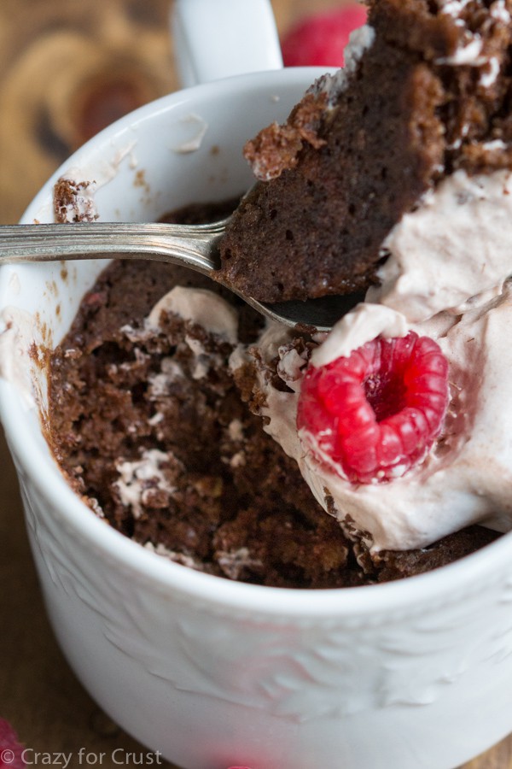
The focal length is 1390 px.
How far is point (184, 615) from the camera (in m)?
0.166
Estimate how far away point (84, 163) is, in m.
0.203
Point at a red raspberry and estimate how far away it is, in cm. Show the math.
Location: (375, 407)
Edge pixels: (314, 453), (444, 357)
Apparent span = √((444 - 314)² + (453 - 357)²) = 162 px
Real span ≈ 2.1 cm
Depth = focal length · real span / apparent span = 1390 · 2.1 / 162 = 18.0 cm
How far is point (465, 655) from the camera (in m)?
0.175
